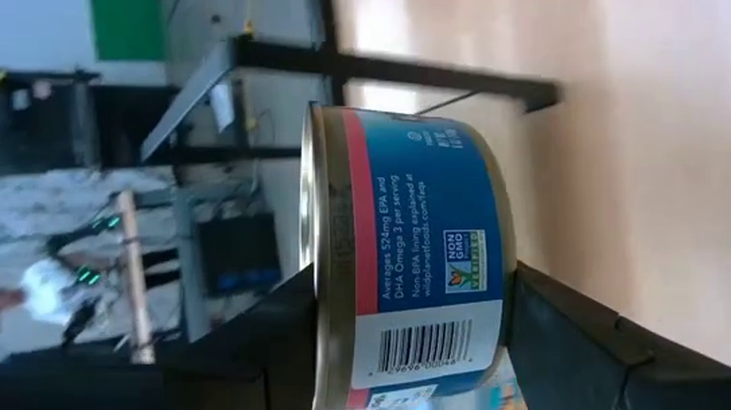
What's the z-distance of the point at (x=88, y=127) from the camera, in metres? Around 2.769 m.
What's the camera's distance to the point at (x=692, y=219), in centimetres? Its depth is about 18.5 cm.
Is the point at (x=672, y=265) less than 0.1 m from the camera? no
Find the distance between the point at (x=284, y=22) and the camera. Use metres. I'd estimate 2.507 m.
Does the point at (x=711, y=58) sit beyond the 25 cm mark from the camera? no
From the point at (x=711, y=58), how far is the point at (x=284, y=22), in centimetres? They're about 260.7 cm apart.
